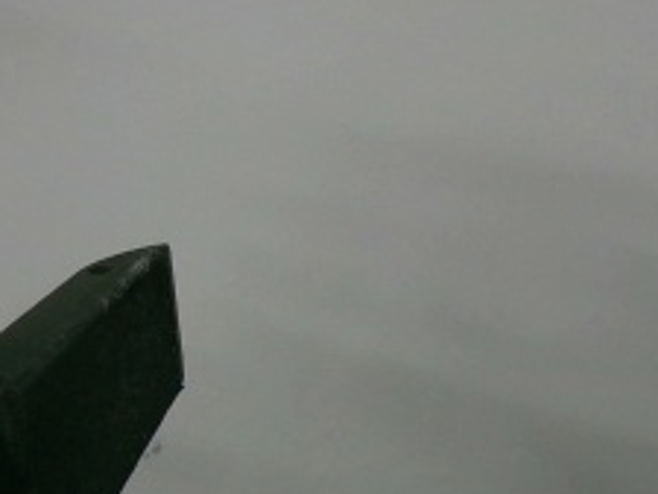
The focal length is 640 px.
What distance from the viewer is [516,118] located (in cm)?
17.7

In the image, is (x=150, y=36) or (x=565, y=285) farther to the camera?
(x=150, y=36)

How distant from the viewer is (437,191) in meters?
0.17

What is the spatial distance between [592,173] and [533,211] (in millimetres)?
21

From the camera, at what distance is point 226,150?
0.18 meters

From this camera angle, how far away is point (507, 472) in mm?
123

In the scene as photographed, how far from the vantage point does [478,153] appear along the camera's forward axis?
0.17 metres

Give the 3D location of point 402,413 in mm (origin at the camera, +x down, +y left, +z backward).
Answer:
(35, -16, -132)

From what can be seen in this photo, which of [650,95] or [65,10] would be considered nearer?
[650,95]

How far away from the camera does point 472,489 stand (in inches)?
4.82

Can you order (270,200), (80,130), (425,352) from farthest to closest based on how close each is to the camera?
(80,130), (270,200), (425,352)

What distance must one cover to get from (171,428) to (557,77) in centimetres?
14.3

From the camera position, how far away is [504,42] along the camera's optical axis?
0.20 metres

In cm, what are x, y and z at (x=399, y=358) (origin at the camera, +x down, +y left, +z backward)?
(2.4, -1.6, -13.9)

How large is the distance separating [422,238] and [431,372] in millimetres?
36

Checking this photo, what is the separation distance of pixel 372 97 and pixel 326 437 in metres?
0.10

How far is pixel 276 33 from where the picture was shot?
8.19 inches

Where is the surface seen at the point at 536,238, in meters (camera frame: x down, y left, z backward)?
(-0.002, -0.052, -0.153)

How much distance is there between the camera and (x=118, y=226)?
0.552 ft

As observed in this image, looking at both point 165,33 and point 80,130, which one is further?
point 165,33

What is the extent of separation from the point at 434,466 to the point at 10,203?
0.420ft

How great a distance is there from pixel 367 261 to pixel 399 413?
38mm

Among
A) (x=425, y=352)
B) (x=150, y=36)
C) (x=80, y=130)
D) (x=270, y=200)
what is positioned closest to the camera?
(x=425, y=352)
